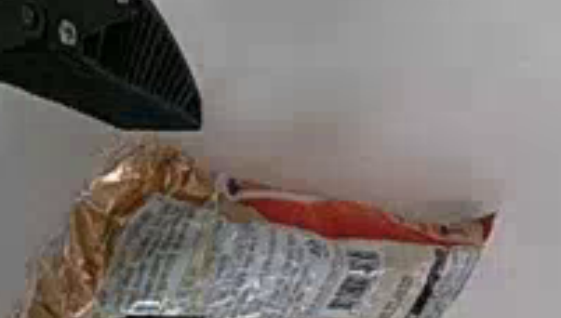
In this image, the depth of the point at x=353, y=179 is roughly 30.4 cm.
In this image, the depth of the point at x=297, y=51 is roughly 26.8 cm.
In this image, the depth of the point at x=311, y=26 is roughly 26.4 cm.
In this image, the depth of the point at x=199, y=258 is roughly 25.1 cm.
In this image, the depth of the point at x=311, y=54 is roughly 26.9 cm.
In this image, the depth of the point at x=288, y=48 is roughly 26.7 cm.
